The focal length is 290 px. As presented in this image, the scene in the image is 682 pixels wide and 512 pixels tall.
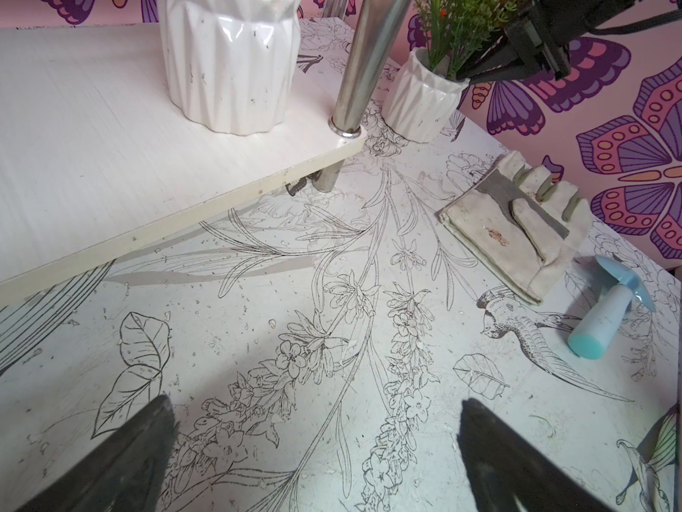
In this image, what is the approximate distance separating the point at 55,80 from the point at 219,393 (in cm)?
22.3

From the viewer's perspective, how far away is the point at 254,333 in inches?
7.88

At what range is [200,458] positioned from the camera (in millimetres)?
155

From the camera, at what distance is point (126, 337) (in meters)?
0.17

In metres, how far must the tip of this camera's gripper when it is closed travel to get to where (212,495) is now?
0.11

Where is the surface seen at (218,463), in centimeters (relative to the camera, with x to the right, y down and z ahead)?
(-6.9, 10.8, 15.7)

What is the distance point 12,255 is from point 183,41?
138 millimetres

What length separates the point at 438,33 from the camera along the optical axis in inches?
13.70

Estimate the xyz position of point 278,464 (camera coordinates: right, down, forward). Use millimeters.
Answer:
(-37, 113, 167)

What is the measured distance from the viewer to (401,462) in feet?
0.63

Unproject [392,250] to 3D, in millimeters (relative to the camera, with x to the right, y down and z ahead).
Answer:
(49, -5, 287)

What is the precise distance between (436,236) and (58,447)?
1.074 ft

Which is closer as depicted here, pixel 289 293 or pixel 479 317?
pixel 289 293

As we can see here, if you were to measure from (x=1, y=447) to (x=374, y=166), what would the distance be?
360 mm

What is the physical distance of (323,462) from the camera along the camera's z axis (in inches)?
6.90

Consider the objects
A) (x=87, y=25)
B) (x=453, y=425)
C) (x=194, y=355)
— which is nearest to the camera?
(x=194, y=355)

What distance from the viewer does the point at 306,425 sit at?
0.596 feet

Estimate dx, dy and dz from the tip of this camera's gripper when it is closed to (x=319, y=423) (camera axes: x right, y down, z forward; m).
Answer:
(-0.006, 0.052, 0.089)

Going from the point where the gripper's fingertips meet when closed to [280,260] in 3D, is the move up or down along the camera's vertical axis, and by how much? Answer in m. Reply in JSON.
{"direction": "up", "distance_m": 0.045}

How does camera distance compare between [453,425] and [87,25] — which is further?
[87,25]

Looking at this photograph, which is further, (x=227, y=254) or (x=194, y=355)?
(x=227, y=254)

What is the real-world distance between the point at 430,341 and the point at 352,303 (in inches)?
2.80

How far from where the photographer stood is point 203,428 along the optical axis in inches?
6.38

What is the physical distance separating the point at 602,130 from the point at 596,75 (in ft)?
0.23

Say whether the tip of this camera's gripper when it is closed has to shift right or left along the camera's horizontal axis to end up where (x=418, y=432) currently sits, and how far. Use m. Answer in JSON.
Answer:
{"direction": "right", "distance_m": 0.060}

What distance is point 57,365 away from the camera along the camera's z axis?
152 mm

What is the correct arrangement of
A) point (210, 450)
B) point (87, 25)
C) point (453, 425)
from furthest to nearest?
point (87, 25) → point (453, 425) → point (210, 450)
